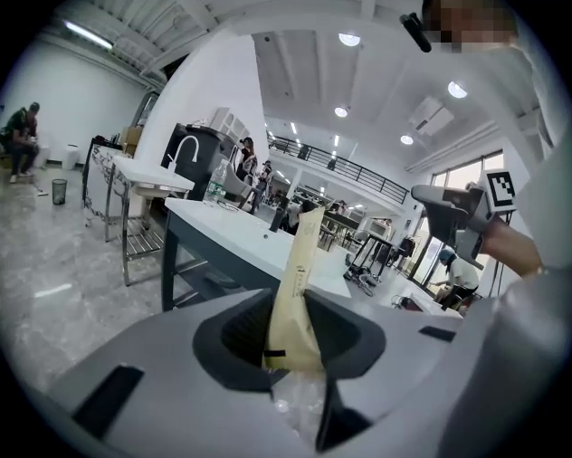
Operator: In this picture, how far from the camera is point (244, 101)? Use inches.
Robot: Roughly 90.0 in.
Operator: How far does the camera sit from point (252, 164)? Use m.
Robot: Roughly 2.369 m.
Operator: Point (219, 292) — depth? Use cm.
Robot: Roughly 57.9 cm.
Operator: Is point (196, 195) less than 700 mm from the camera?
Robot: Nope.
